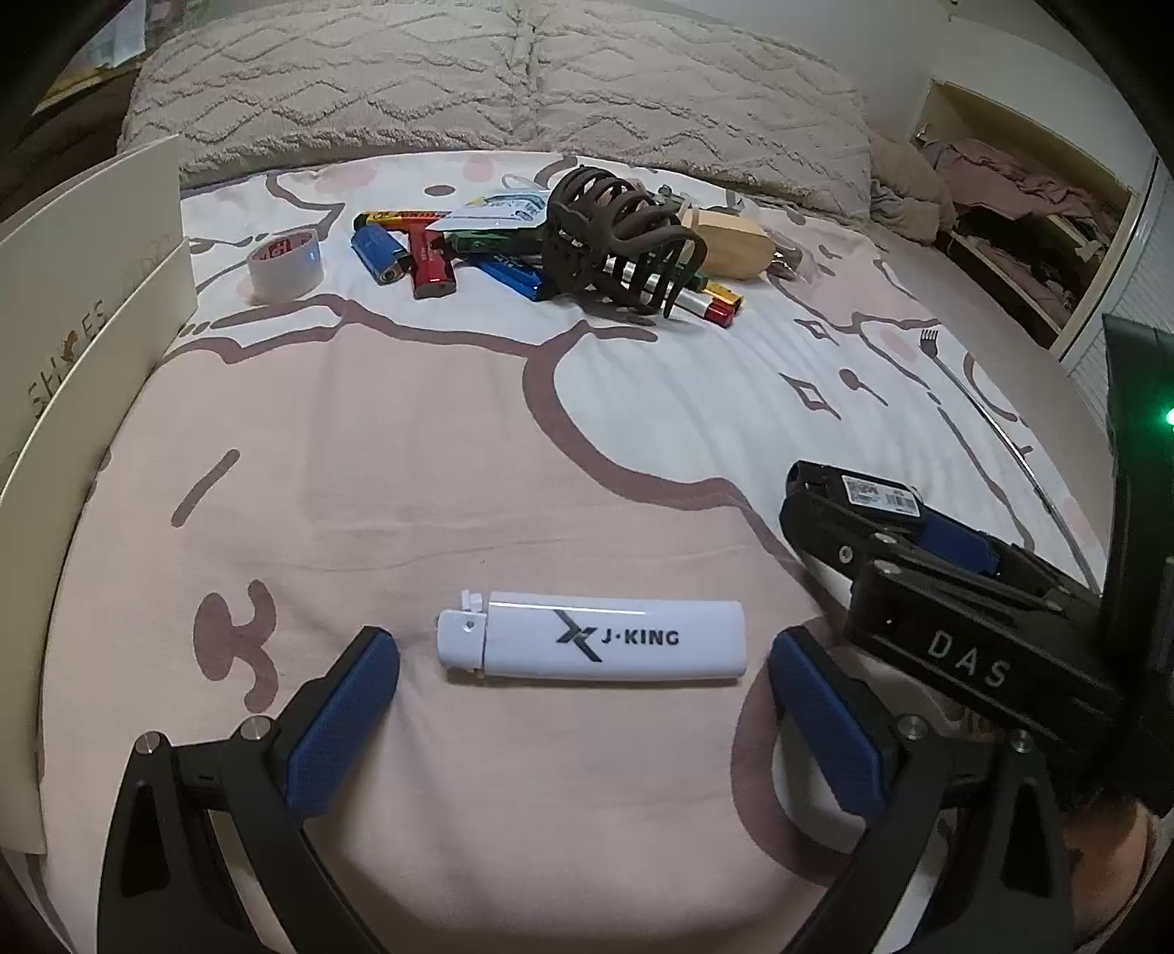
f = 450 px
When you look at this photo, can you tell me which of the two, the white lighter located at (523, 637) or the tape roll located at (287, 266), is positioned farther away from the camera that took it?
The tape roll.
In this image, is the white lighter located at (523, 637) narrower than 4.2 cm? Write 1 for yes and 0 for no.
1
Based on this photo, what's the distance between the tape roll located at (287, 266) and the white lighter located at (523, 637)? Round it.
22 cm.
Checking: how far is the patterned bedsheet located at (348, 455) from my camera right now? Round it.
13 cm.
